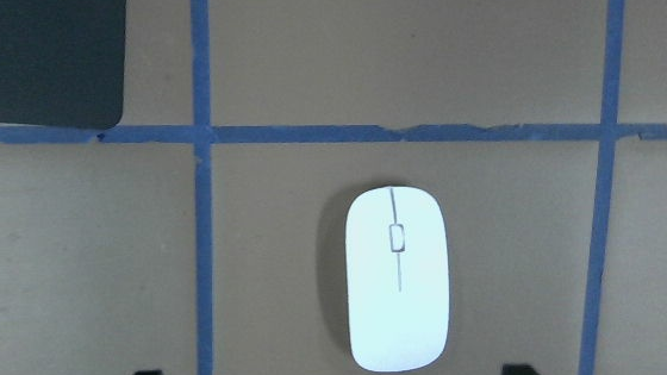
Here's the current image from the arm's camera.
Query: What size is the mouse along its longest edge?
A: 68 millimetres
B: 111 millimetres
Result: B
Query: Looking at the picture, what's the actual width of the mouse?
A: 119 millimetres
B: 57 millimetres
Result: B
